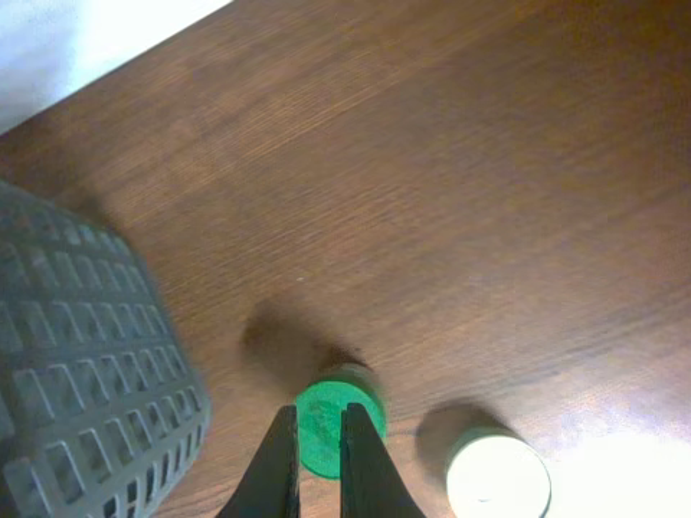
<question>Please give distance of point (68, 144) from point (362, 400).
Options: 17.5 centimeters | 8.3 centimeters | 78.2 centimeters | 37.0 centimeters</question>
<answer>37.0 centimeters</answer>
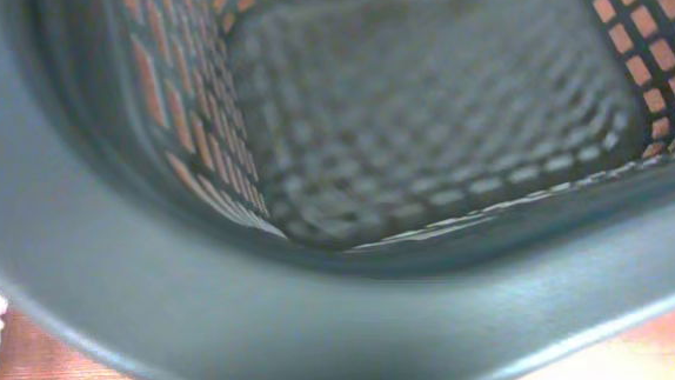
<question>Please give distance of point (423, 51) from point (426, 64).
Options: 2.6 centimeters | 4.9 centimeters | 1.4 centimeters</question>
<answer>1.4 centimeters</answer>
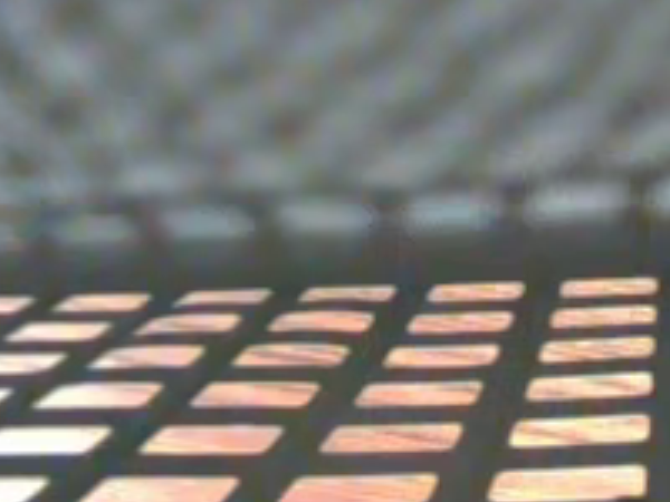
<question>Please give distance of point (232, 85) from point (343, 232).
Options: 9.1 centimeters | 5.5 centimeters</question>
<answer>5.5 centimeters</answer>
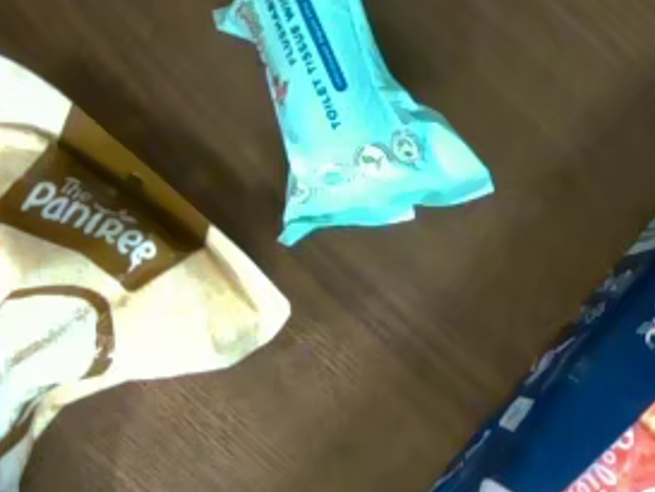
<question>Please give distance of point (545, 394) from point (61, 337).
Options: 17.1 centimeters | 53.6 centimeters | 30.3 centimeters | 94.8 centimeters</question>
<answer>17.1 centimeters</answer>
